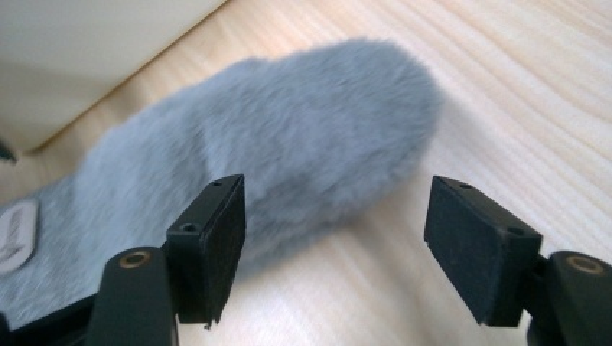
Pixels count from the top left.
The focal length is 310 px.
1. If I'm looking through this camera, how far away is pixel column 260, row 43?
Approx. 225 mm.
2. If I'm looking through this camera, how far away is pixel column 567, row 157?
Approx. 150 mm.
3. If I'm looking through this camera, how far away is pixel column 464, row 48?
Approx. 182 mm.
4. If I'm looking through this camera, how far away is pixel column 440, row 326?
Approx. 143 mm.
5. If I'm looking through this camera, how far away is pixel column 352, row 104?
Approx. 157 mm.
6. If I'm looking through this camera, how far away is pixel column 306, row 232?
Approx. 169 mm.
